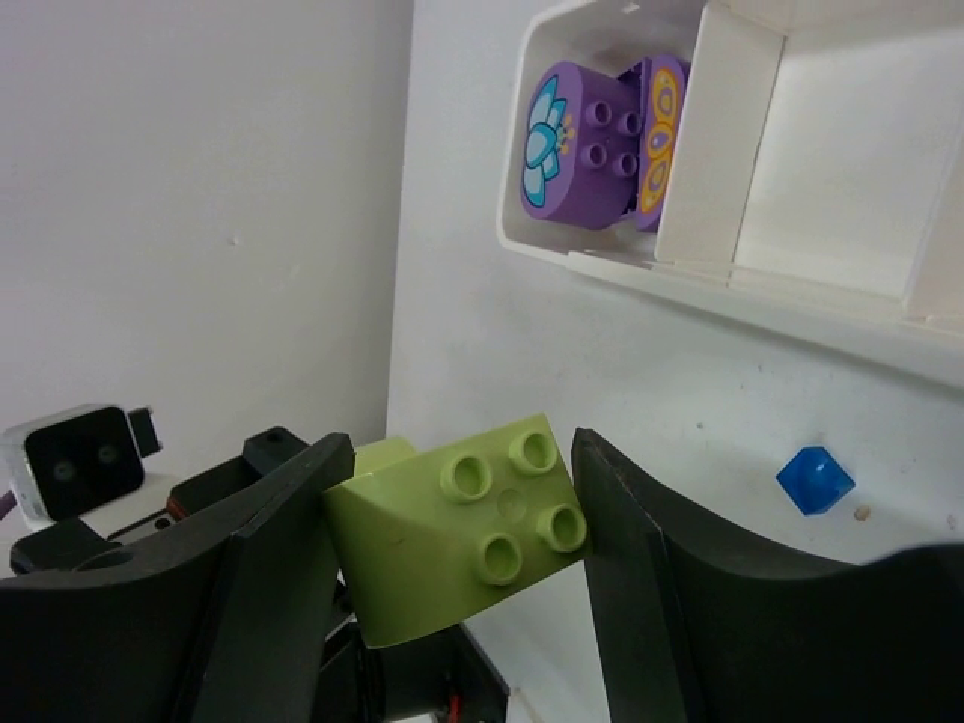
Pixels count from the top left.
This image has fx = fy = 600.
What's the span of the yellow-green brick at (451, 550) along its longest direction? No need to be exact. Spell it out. Fifty millimetres
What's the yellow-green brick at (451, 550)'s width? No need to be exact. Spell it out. Thirty-three millimetres
